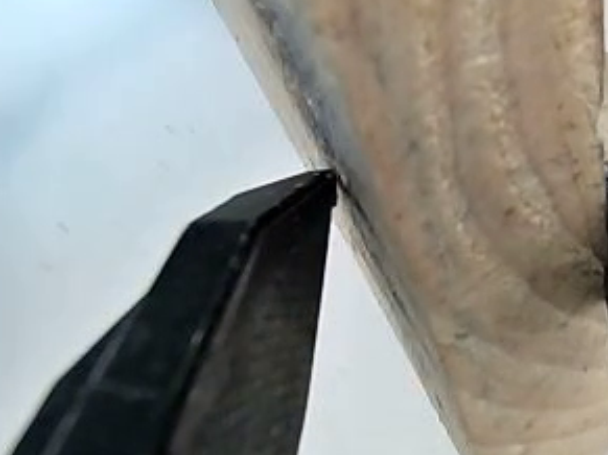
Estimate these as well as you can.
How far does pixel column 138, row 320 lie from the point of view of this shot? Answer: roughly 2.7in
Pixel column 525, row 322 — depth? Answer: roughly 3.4in
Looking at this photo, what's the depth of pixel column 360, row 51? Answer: roughly 2.5in
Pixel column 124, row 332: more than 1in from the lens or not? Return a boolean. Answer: true
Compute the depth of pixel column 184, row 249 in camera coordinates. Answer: roughly 2.9in
